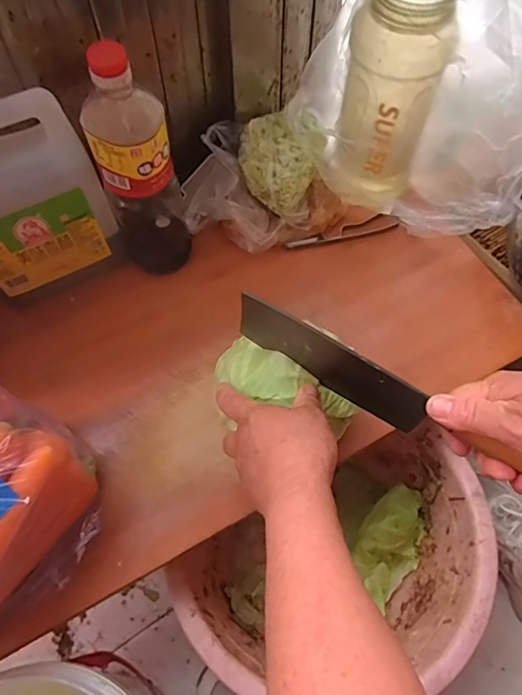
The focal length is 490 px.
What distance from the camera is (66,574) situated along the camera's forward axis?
47.0cm

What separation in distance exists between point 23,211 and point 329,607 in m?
0.453

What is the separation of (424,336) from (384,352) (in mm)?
58

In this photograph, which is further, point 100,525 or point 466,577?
point 466,577

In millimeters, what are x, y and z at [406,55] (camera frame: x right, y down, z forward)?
(140, -281, 472)

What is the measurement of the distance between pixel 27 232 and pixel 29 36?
18.1 cm

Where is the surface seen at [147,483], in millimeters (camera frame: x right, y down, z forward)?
(-119, 142, 513)

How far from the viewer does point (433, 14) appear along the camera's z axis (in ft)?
1.465

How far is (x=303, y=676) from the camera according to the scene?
0.220 meters

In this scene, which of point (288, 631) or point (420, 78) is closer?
point (288, 631)

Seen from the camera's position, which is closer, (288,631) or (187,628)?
(288,631)

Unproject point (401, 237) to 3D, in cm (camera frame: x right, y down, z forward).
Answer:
(18.6, -14.5, 64.5)

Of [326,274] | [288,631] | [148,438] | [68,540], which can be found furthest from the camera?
[326,274]

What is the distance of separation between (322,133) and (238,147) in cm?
11.1

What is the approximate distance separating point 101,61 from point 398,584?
70.5 centimetres

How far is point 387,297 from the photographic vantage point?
0.623 meters

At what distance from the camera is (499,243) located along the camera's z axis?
73.0 centimetres

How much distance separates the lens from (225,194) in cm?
61.8

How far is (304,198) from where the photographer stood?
24.88 inches

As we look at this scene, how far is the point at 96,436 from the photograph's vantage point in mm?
533

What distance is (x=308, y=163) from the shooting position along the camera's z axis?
0.597 meters

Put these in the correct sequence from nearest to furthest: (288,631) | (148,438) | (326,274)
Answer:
(288,631), (148,438), (326,274)

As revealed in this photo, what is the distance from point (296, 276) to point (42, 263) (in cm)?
29.6
